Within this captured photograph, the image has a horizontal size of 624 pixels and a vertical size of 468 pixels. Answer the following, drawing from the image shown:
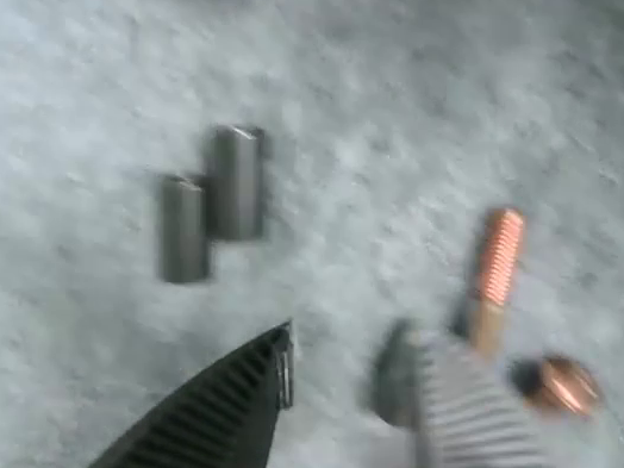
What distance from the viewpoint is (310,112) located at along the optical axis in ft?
0.553

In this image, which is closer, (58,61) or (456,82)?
(456,82)

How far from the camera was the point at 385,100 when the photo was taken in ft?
0.532

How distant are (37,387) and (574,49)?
0.232 metres

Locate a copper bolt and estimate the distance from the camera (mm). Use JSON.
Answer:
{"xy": [493, 262], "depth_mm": 162}

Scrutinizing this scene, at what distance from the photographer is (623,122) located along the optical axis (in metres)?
0.149

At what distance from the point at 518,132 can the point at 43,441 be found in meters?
0.227

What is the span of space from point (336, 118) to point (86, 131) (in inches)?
3.49

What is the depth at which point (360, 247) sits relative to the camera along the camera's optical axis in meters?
0.176

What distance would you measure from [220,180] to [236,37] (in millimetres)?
44

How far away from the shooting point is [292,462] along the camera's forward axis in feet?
0.671

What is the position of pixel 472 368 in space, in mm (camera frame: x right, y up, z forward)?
(32, -27, 106)

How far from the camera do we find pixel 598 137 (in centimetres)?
15.2

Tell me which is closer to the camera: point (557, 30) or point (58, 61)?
point (557, 30)

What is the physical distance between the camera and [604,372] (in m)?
0.168

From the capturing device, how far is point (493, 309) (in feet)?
0.546

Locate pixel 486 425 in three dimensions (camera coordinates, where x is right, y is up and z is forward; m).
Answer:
(0.029, -0.032, 0.090)
